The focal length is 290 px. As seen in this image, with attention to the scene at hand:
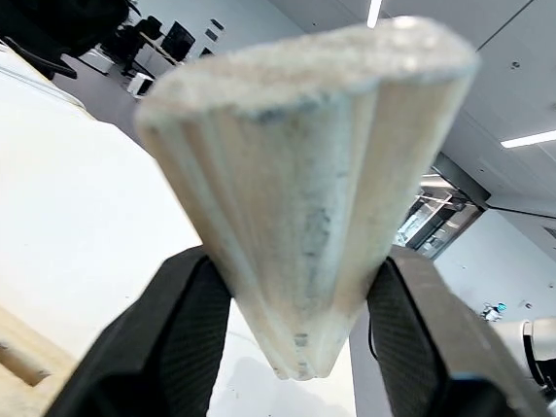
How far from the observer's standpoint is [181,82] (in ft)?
0.163

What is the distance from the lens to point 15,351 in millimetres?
178

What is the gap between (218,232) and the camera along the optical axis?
64mm

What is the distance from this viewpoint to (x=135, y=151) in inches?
26.70

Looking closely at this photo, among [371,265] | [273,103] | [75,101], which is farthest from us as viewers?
[75,101]

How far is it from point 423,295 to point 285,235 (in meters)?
0.031

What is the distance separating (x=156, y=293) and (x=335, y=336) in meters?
0.071

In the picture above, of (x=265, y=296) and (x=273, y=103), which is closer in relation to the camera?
(x=273, y=103)

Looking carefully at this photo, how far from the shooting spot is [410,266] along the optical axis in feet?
0.221

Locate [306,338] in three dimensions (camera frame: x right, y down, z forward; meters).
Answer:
(0.010, 0.046, 0.100)

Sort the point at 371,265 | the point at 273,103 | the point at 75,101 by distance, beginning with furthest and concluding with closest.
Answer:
1. the point at 75,101
2. the point at 371,265
3. the point at 273,103

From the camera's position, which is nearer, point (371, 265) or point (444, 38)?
point (444, 38)

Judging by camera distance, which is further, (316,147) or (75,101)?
(75,101)

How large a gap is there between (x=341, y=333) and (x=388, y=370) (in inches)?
1.60

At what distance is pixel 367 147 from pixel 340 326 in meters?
0.071

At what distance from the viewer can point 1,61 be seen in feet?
1.949

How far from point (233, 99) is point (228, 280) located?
1.97 inches

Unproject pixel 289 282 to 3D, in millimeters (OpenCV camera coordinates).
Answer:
(3, 18, 72)

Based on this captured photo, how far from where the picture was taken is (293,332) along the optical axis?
9.6cm

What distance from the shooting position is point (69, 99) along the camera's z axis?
668 millimetres

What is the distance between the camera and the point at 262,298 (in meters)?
0.082

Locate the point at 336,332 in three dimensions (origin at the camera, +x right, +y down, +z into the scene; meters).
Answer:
(0.021, 0.045, 0.104)
